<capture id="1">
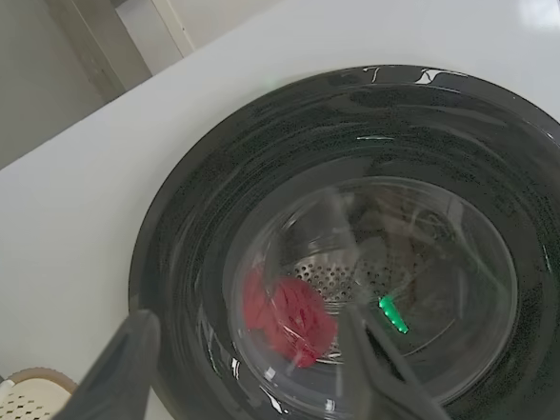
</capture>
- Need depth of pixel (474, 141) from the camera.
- 376 millimeters
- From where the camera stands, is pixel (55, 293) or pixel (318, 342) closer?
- Pixel (55, 293)
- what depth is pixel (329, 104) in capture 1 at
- 363 millimeters
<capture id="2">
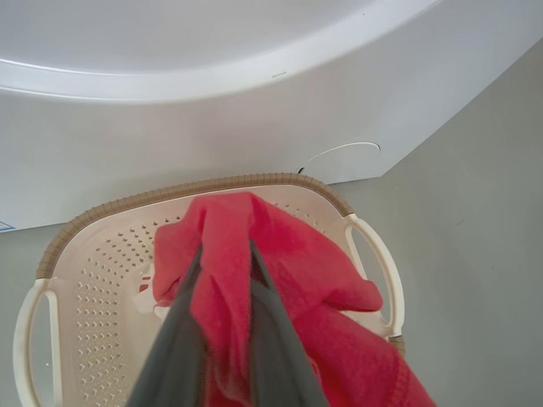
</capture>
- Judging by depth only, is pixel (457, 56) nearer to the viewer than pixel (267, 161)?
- Yes
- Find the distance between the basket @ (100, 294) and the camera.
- 264 millimeters
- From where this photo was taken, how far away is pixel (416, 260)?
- 414 millimeters
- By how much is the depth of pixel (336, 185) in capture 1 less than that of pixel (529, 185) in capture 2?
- 80 millimeters
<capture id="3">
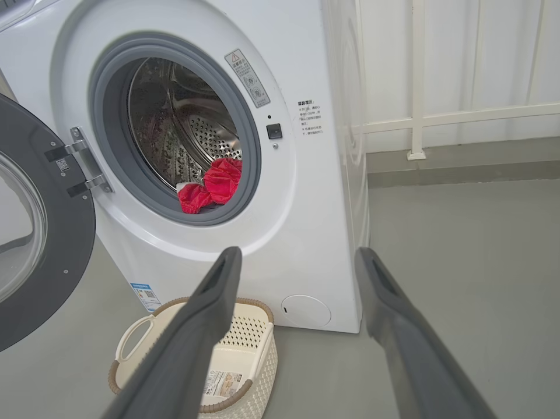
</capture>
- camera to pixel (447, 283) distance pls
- 664 millimeters
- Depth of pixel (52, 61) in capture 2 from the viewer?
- 142 millimeters
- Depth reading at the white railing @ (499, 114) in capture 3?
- 982 millimeters
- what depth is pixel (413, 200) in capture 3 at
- 1028 millimeters
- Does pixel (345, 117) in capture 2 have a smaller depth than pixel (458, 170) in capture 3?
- Yes
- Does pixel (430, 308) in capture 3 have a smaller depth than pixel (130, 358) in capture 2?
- No
